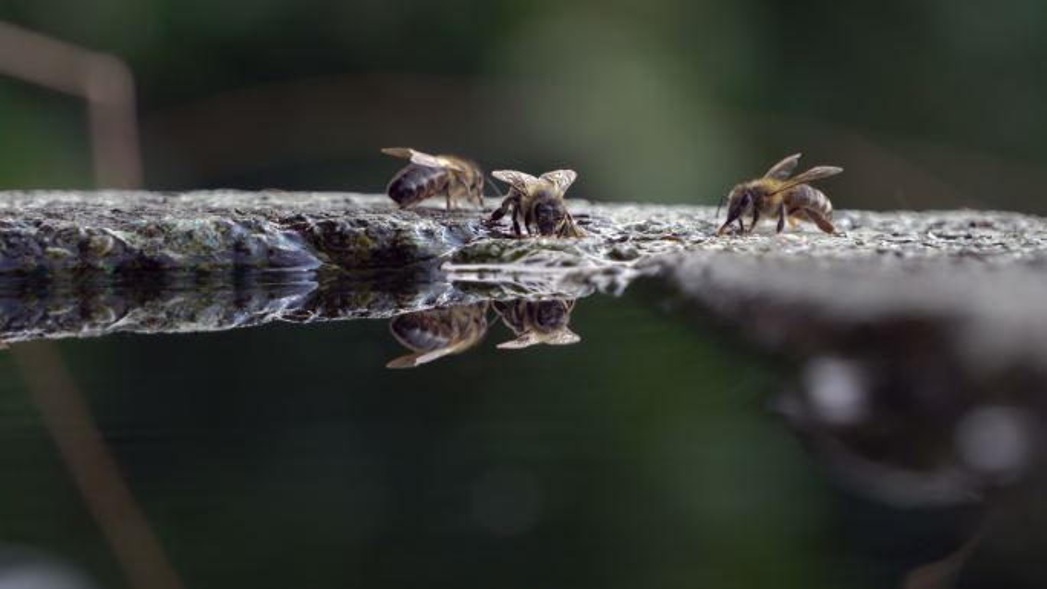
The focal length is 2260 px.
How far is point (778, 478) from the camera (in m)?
0.155
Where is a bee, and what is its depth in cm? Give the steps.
Pixel: (782, 198)
Endpoints: (717, 208), (842, 170)
Span in the image = sqrt((842 - 717)^2 + (208 - 170)^2) = 131 px
Physical span ≈ 1.4 cm
Distance from the camera = focal length * physical span / span in the image = 2260 * 1.4 / 131 = 24.2 cm
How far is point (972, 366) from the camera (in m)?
0.165
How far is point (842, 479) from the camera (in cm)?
15.3
